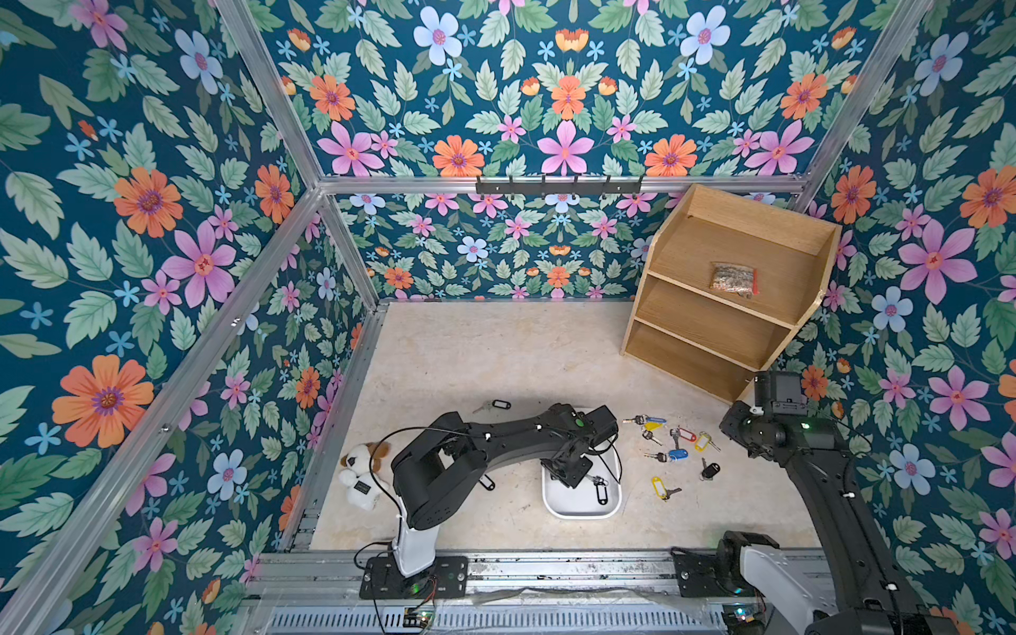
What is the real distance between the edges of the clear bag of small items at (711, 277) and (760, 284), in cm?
9.7
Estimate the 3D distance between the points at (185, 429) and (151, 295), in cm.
22.0
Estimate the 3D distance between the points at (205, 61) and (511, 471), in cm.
95.7
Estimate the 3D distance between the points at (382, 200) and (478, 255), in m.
0.289
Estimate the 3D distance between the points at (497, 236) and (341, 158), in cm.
41.7
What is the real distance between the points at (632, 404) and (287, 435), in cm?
82.9
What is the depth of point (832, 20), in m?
0.714
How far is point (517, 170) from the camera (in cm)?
93.8
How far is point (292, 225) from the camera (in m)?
0.841
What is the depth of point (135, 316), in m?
0.548
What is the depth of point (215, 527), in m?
0.681
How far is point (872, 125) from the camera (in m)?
0.793
